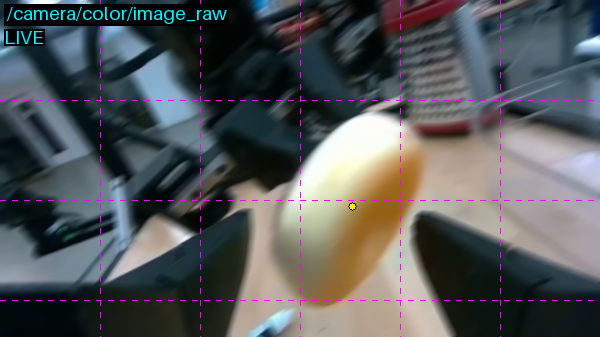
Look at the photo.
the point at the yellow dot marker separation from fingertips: 2 centimetres
